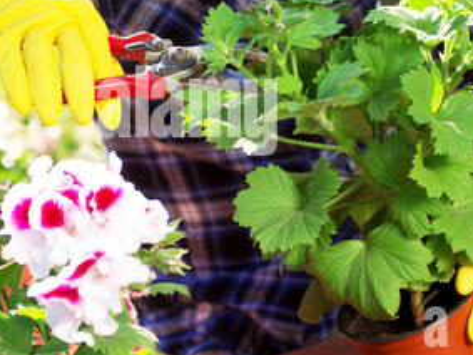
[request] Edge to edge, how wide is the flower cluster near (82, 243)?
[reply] 11.7 cm
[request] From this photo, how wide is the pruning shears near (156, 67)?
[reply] 5.0 cm
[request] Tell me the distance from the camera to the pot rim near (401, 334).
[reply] 89.9 cm
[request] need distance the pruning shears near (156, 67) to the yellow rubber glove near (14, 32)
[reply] 12.4 cm
